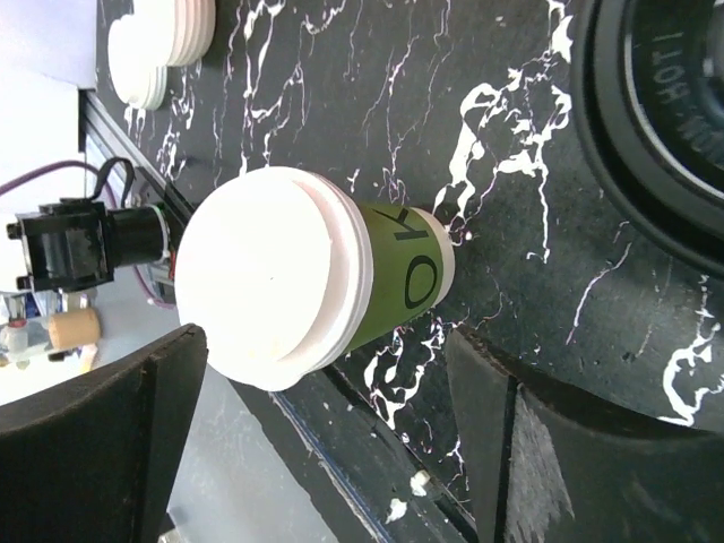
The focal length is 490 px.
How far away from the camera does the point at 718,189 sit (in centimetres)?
7.9

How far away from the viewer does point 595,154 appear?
0.099 meters

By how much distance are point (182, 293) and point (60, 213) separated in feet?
0.975

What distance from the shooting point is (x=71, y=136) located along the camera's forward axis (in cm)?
70.1

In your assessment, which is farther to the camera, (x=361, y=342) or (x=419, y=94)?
(x=419, y=94)

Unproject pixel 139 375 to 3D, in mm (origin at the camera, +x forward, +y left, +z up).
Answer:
(101, 47, -22)

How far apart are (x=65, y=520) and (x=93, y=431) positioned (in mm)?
14

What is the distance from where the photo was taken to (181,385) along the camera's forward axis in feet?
0.412

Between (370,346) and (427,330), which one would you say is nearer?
(427,330)

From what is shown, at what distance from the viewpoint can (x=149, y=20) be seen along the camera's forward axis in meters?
0.397

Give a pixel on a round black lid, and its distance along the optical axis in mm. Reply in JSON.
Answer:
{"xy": [710, 125], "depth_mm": 79}

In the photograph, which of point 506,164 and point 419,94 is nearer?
point 506,164

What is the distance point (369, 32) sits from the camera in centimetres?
28.5

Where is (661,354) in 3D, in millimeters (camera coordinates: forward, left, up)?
(201, -122, -34)

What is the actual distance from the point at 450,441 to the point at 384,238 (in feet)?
0.456

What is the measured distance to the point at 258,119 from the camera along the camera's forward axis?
38.1cm

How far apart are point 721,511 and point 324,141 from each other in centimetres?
30.9

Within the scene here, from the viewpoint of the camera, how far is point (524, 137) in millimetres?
228
